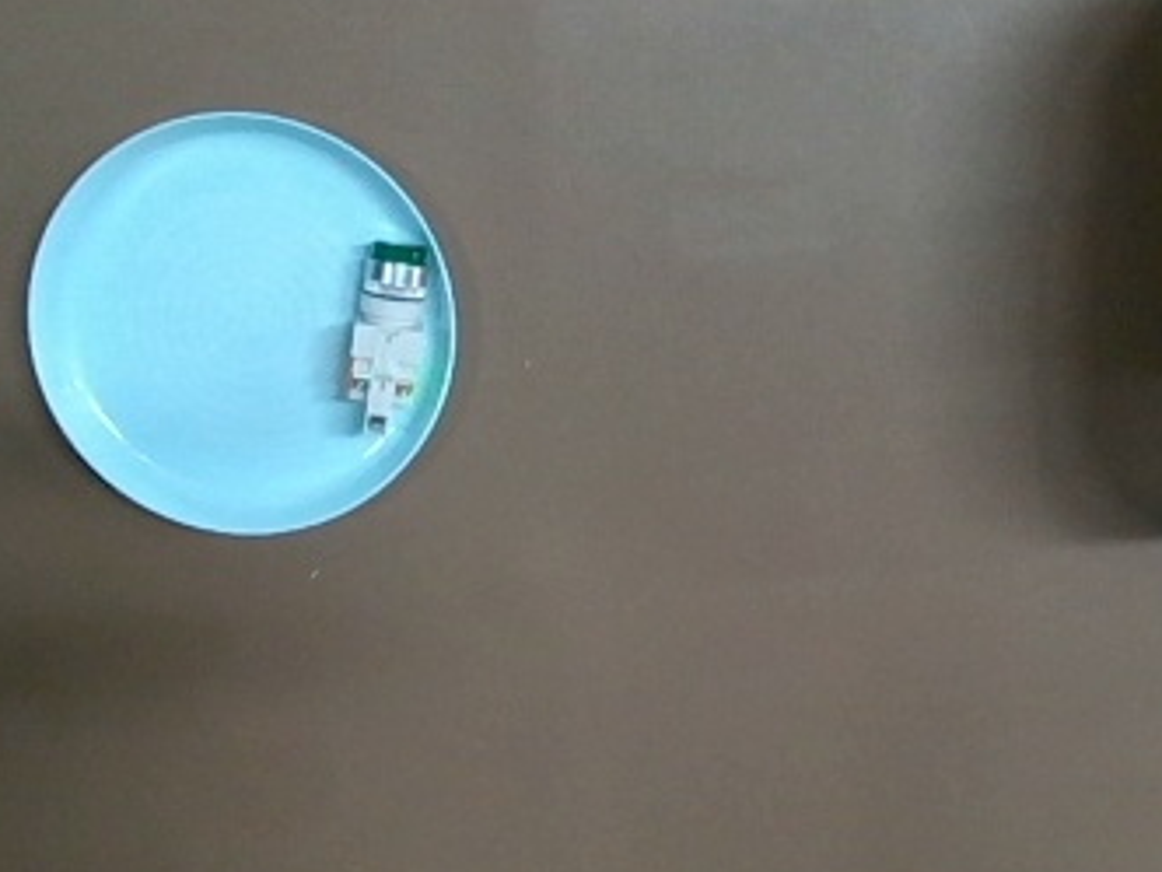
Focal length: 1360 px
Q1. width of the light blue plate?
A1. 0.184 m

